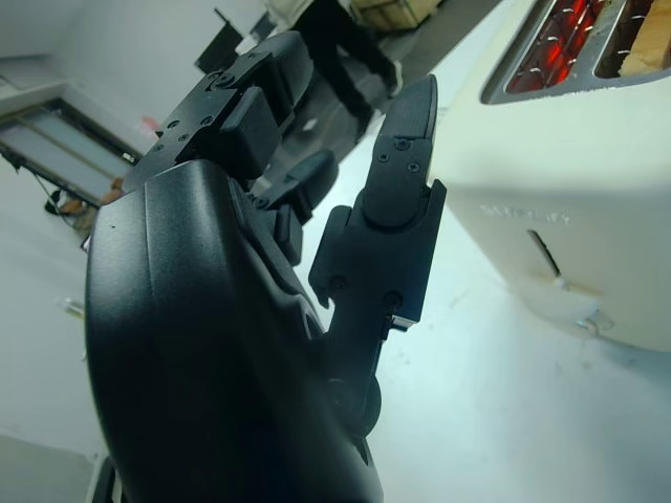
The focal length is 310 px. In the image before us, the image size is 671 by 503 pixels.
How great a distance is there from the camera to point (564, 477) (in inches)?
7.02

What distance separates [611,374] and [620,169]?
0.540 ft

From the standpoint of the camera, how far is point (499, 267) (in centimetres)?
18.9

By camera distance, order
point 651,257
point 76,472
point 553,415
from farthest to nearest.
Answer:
point 76,472 > point 553,415 > point 651,257

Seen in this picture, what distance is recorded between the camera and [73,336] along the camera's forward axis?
146.7 cm

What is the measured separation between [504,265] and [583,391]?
0.101 m

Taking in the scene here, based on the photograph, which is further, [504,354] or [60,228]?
[60,228]

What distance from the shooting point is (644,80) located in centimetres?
10.1

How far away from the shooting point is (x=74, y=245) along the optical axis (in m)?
1.738

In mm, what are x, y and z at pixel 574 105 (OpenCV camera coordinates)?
(92, -52, 115)

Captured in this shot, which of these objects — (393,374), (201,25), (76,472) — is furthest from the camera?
(201,25)

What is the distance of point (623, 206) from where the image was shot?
97mm

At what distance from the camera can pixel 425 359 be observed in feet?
0.883

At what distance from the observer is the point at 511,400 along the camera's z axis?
8.52 inches

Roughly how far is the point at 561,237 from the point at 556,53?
0.111 metres

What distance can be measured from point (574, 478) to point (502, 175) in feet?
0.612

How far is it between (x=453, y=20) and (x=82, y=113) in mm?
3050

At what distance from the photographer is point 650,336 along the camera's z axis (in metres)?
0.162

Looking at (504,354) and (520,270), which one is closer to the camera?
(520,270)

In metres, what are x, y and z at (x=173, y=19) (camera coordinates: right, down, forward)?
(-1.267, -1.844, 2.540)

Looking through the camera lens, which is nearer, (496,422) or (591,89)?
(591,89)

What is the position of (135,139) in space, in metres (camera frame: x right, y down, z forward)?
(-1.773, -0.957, 2.873)

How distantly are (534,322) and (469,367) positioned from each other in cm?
5.9
